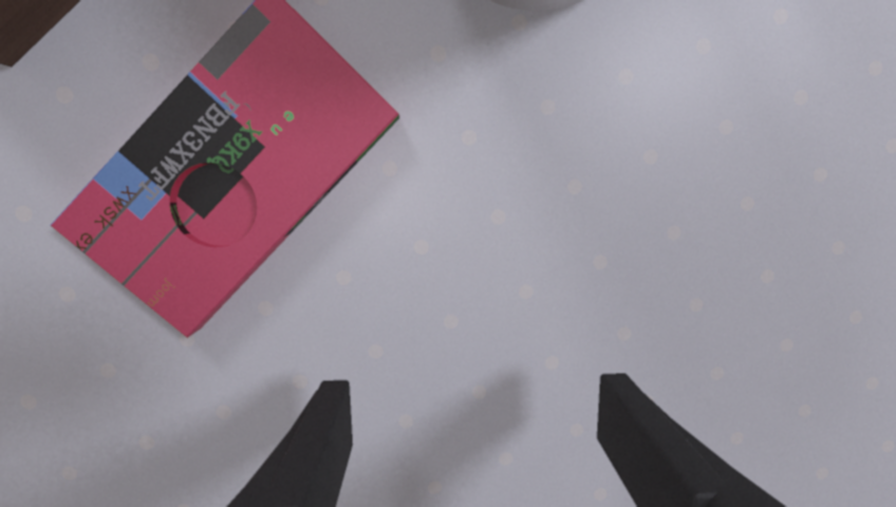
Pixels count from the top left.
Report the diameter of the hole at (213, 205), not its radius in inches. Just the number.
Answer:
0.9
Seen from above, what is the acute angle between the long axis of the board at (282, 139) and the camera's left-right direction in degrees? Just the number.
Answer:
46
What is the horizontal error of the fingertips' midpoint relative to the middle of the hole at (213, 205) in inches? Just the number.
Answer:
3.4
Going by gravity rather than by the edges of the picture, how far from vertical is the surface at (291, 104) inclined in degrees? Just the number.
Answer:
90
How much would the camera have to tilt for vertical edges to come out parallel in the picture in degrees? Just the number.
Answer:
81
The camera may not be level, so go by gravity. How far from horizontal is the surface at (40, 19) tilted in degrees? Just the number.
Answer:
90
